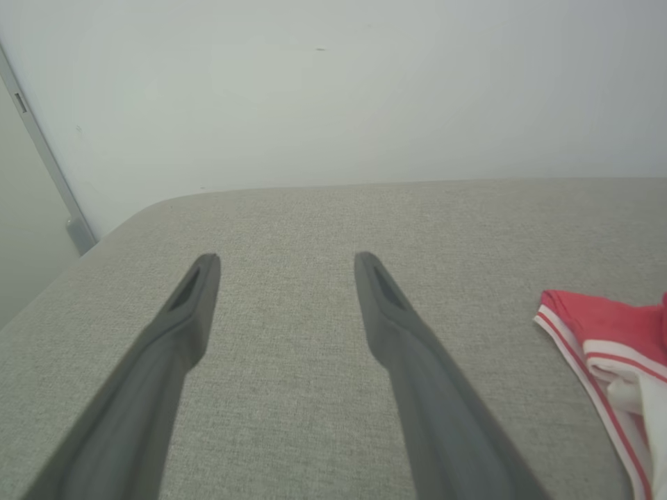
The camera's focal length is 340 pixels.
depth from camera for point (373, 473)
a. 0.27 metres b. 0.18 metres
b
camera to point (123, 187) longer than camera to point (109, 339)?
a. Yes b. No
a
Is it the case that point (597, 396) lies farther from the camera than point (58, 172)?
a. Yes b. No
b
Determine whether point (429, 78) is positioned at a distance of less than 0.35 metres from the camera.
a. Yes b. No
b
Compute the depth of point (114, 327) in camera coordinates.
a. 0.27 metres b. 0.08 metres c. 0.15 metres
a
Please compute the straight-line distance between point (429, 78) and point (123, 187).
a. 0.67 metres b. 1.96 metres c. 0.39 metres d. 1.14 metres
a
